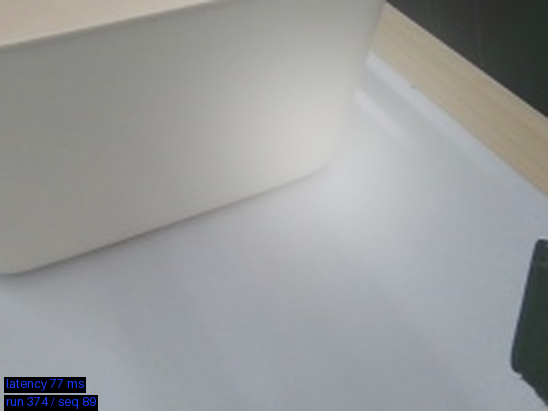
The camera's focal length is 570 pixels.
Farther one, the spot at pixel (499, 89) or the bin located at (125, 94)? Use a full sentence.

When the spot at pixel (499, 89) and the bin located at (125, 94) are compared by camera distance, the farther is the spot at pixel (499, 89).

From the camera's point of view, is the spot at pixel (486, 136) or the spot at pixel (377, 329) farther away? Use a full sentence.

Given the spot at pixel (377, 329) and the spot at pixel (486, 136), the farther one from the lens is the spot at pixel (486, 136).

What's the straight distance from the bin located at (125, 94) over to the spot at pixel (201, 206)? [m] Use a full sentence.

The estimated distance from the spot at pixel (201, 206) to the bin located at (125, 94) is 0.104 m.

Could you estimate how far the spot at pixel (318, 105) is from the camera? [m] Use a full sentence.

The estimated depth of the spot at pixel (318, 105) from the camera is 0.319 m.

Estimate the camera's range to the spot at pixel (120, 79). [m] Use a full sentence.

In camera coordinates, the spot at pixel (120, 79) has a depth of 0.231 m.

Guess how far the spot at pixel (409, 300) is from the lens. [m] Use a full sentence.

Measured from the camera, the spot at pixel (409, 300) is 0.323 m away.

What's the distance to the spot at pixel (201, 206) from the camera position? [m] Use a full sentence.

Measured from the camera, the spot at pixel (201, 206) is 0.329 m away.

